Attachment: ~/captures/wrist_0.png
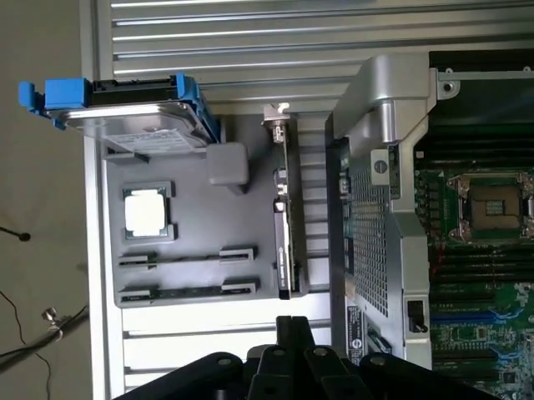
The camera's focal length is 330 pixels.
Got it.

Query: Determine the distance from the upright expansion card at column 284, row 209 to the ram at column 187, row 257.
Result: about 13.5 cm
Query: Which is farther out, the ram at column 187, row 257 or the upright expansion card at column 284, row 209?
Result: the ram
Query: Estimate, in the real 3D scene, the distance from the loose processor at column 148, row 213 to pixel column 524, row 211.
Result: about 40.6 cm
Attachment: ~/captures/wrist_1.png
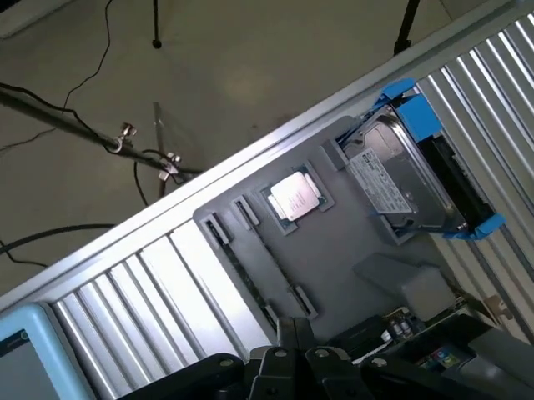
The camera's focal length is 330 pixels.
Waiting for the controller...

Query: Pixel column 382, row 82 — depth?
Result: about 37.1 cm
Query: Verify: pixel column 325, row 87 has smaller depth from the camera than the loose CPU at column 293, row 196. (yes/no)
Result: no
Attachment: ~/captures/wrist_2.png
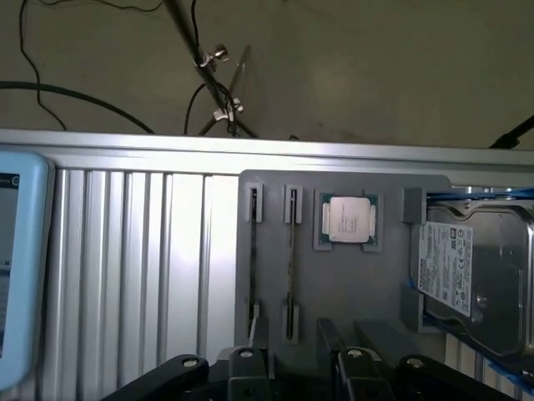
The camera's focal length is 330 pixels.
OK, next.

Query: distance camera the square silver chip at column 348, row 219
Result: about 30.5 cm
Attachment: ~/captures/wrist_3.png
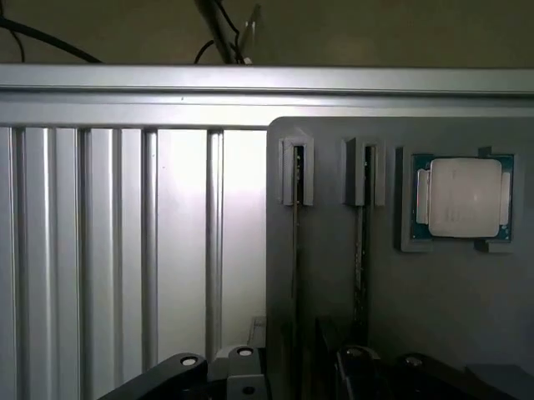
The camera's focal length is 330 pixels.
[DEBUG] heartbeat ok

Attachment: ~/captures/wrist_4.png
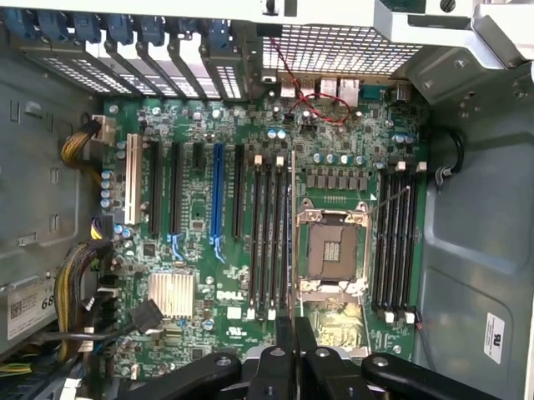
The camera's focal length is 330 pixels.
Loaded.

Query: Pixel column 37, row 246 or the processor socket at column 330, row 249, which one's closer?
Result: pixel column 37, row 246
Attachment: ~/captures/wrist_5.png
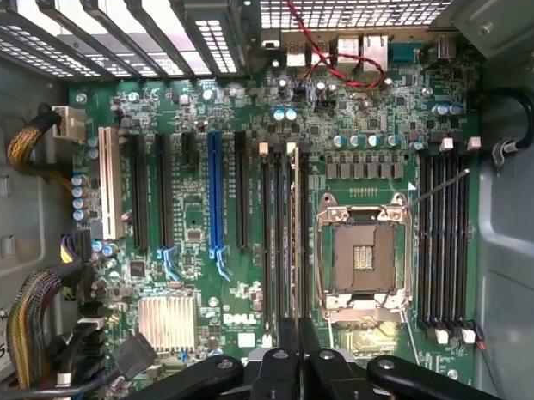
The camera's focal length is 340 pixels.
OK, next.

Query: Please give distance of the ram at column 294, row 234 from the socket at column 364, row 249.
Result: about 5.7 cm
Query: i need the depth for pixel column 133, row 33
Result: about 18.5 cm
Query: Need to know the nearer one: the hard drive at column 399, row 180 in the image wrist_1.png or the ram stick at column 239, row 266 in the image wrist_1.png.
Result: the hard drive
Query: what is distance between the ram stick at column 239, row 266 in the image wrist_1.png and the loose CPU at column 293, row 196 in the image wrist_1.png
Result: about 9.1 cm
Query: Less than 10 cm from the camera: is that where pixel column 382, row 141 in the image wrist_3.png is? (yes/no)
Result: no
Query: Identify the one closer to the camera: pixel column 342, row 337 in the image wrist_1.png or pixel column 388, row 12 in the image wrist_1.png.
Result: pixel column 342, row 337 in the image wrist_1.png
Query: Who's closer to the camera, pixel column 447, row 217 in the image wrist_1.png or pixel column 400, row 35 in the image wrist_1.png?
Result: pixel column 447, row 217 in the image wrist_1.png
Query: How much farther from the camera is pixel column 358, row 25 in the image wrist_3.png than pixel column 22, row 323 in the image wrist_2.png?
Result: 73.9 cm
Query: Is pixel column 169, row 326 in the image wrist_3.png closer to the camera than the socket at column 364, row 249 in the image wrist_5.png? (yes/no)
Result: yes
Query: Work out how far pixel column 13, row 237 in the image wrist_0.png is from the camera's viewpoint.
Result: about 122.5 cm
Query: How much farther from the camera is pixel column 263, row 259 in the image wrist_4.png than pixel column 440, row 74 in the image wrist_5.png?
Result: 6.8 cm
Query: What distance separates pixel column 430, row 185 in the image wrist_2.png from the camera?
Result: about 31.6 cm
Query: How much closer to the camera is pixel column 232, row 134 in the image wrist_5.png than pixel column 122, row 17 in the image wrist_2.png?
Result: 92.3 cm
